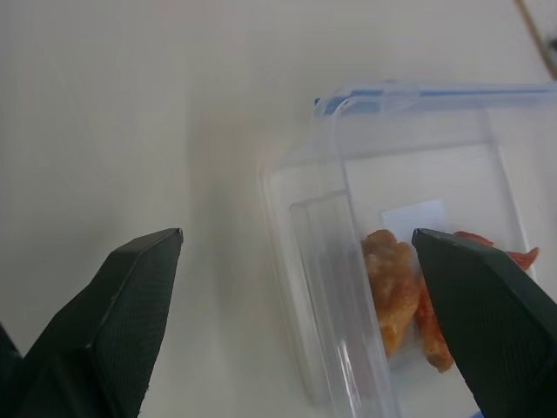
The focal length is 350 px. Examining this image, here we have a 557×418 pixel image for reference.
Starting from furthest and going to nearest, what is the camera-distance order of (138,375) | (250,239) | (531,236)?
(531,236) → (250,239) → (138,375)

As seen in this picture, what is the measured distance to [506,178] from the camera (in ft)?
0.71

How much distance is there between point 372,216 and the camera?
17.2 cm

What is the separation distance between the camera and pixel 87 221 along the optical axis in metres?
0.12

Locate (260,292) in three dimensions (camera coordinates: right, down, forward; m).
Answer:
(-0.007, 0.033, 0.140)

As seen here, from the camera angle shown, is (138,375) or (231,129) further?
(231,129)

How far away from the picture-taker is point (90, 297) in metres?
0.06

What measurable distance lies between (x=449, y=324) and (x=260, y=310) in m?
0.08

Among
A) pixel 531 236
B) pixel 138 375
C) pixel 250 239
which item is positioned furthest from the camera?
pixel 531 236

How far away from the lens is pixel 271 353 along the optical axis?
137mm

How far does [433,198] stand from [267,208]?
102 millimetres

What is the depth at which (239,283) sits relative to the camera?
138mm

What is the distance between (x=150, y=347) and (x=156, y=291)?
0.01 meters

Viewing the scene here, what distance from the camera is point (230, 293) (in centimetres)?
13.5

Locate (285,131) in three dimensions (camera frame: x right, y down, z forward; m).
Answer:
(0.003, -0.036, 0.158)

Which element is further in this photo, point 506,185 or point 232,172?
point 506,185

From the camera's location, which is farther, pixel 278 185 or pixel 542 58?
pixel 542 58

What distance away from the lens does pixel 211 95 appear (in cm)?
14.9

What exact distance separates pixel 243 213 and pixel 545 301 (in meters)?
0.10

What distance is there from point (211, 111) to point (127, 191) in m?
0.05

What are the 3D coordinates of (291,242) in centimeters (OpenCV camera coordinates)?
(0.5, 1.4, 15.0)

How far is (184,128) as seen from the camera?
0.465 feet

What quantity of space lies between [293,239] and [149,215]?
0.198ft
